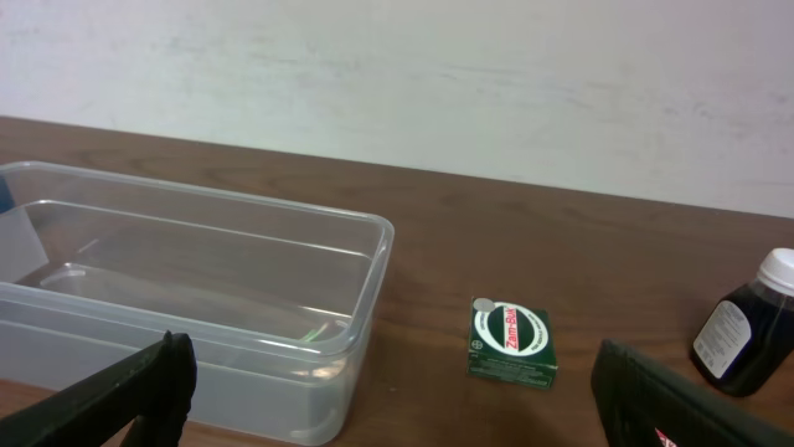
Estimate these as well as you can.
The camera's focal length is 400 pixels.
Is the bottle seen at (x=742, y=345)'s pixel x-coordinate greater than half the image width? yes
Reading the image from its top edge downward, does the white cap seen at (x=776, y=272) come after the bottle seen at (x=742, y=345)? no
Swiping the white cap seen at (x=776, y=272) toward the gripper: right or left, from the camera's view? left
Drag the white cap seen at (x=776, y=272) horizontally toward the nearest side edge of the frame. Which of its sides is at the back, left or right? left
With pixel rows counted downward from the top edge, which has the smaller row number, the bottle seen at (x=742, y=345) or the white cap seen at (x=776, y=272)? the white cap
